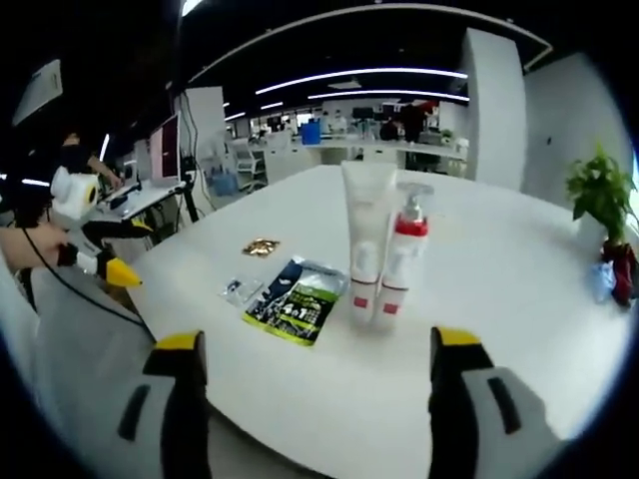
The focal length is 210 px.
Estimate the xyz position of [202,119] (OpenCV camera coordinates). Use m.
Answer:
(-2.523, -2.603, 3.525)

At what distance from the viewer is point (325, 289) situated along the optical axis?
1.004ft

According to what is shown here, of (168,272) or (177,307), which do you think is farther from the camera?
(168,272)

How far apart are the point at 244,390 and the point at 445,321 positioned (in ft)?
0.863

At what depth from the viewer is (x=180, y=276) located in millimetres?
360

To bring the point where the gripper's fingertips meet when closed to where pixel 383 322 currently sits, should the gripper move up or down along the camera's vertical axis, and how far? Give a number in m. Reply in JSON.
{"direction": "down", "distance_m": 0.041}

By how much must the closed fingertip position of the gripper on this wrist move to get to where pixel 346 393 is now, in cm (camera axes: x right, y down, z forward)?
(1.8, 10.3, 4.1)

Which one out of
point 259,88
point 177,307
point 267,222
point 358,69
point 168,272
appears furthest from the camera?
point 259,88

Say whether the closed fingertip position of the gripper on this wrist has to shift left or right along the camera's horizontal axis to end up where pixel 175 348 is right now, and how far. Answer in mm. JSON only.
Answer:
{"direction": "left", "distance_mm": 80}

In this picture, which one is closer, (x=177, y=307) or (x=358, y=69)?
(x=177, y=307)

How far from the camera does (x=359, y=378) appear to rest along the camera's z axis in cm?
18.2

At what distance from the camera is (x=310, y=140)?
277.4cm

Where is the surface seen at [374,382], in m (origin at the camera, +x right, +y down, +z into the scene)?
(0.060, 0.151, 0.175)

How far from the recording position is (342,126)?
4918mm

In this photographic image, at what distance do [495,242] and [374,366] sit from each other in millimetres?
415

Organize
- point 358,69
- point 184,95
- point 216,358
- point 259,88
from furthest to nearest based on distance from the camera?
1. point 259,88
2. point 358,69
3. point 184,95
4. point 216,358

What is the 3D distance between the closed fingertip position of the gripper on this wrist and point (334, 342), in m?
0.122

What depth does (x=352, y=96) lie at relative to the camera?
459.4 centimetres

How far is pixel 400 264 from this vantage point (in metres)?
0.182

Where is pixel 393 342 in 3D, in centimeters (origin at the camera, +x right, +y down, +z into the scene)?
(9.1, 12.5, 21.6)

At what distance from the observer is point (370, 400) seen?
6.18 inches

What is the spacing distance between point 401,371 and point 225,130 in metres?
4.766

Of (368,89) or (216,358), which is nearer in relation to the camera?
(216,358)

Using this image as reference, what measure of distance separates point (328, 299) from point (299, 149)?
8.996 feet

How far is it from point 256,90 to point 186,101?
1.915m

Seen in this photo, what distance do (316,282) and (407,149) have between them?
7.598 feet

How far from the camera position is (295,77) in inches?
151.60
